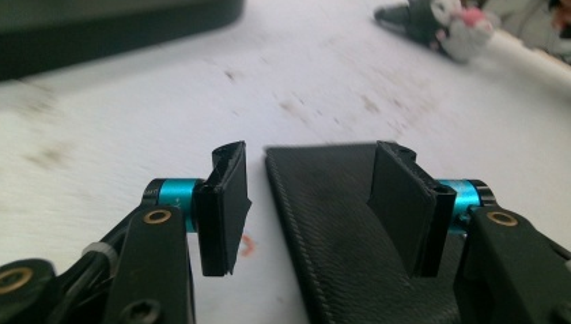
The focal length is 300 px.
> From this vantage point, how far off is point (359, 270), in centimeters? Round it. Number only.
14
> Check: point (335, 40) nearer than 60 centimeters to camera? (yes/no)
yes
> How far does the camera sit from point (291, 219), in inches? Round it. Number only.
6
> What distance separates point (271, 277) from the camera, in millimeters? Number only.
134
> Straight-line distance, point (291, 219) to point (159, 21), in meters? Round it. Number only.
0.18
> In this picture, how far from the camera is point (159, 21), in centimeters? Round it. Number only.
21
